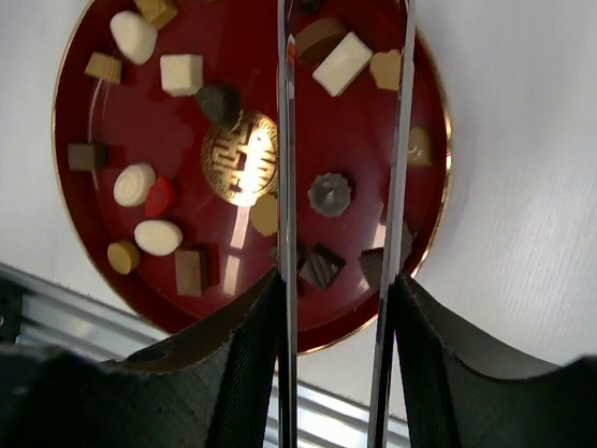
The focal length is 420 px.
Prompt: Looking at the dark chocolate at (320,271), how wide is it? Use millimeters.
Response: About 25 millimeters

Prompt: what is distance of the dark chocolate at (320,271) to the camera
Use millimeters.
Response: About 302 millimeters

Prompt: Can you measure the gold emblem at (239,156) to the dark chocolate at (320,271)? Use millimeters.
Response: About 105 millimeters

